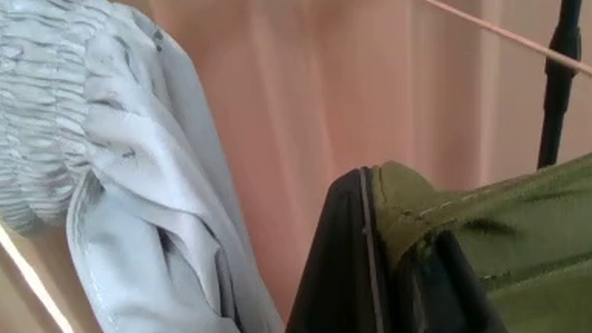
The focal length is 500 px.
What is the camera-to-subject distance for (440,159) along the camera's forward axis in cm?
85.4

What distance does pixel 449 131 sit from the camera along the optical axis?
2.746 feet

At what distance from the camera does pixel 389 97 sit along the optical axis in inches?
30.20

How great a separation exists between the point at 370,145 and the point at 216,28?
295 millimetres

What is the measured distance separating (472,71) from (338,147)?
0.25 m

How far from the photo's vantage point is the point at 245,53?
664 mm

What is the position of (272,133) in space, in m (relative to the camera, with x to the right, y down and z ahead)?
(-0.033, -0.047, 0.727)

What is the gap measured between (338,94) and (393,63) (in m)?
0.10

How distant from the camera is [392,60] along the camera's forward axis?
2.434 ft

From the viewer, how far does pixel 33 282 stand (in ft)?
2.20

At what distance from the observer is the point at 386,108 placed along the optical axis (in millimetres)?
773

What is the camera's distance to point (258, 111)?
0.71 metres

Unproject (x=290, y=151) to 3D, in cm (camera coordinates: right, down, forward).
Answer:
(-0.7, -2.1, 75.0)

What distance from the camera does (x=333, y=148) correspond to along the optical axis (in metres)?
0.77

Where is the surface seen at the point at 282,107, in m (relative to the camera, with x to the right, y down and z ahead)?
(-0.018, -0.082, 0.714)

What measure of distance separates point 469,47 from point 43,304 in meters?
0.72

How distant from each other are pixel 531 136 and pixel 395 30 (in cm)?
37.4
